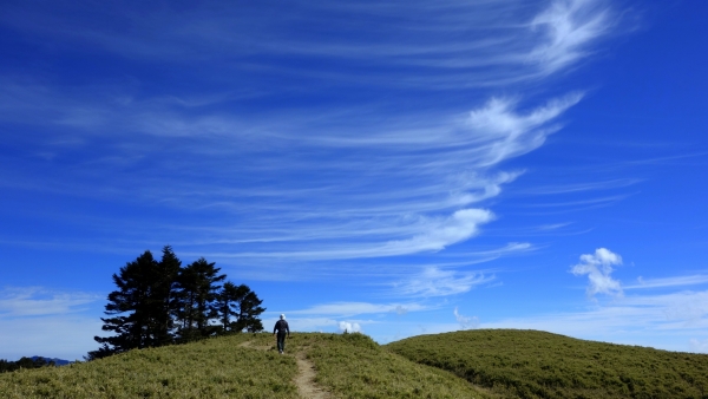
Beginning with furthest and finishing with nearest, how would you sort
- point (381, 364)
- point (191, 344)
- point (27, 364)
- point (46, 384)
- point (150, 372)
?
1. point (27, 364)
2. point (191, 344)
3. point (381, 364)
4. point (150, 372)
5. point (46, 384)

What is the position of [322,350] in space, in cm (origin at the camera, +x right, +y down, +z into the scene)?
(-243, 1170, 3509)

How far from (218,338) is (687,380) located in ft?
138

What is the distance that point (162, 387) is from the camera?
21297mm

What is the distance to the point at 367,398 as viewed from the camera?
72.9 feet

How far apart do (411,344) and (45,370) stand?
4052cm

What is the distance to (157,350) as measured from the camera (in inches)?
1342

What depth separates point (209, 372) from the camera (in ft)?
83.8

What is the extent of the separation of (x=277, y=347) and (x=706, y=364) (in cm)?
3903

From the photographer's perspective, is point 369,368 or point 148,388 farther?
point 369,368

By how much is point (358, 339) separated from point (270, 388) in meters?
18.7

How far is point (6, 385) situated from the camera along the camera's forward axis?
2044 cm

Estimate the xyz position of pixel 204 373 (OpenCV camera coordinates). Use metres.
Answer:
(-8.29, 9.66, 25.05)

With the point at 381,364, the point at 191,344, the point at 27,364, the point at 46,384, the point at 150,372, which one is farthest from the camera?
the point at 27,364

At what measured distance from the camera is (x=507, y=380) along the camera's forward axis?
3772 centimetres

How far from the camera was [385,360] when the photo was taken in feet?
108

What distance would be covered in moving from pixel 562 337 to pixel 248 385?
154 ft

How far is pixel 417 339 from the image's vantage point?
60.9 meters

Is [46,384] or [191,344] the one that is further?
[191,344]

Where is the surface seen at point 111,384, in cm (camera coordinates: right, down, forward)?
(-1142, 870, 2125)

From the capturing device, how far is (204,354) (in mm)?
31828

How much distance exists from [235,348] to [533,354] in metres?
29.3

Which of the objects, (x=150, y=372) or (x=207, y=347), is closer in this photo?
(x=150, y=372)
